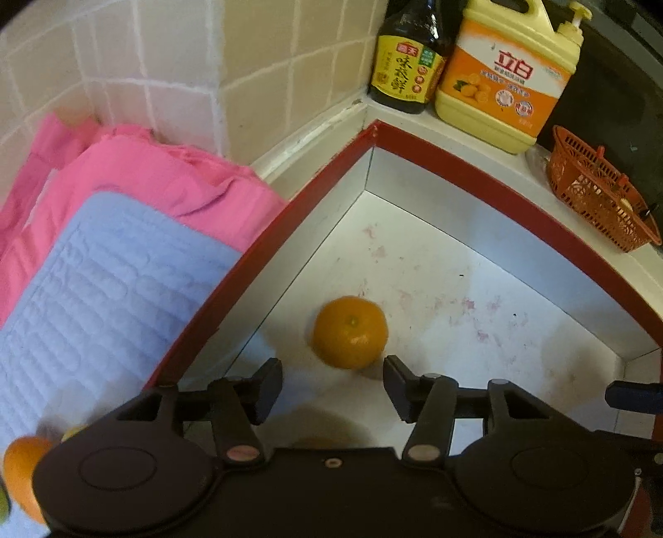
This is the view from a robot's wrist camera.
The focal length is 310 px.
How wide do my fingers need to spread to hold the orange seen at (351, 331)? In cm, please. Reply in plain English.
Just about 3.8 centimetres.
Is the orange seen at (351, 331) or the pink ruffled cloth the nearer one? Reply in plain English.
Going with the orange.
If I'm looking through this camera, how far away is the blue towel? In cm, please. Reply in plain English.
It's about 17.8 centimetres away.
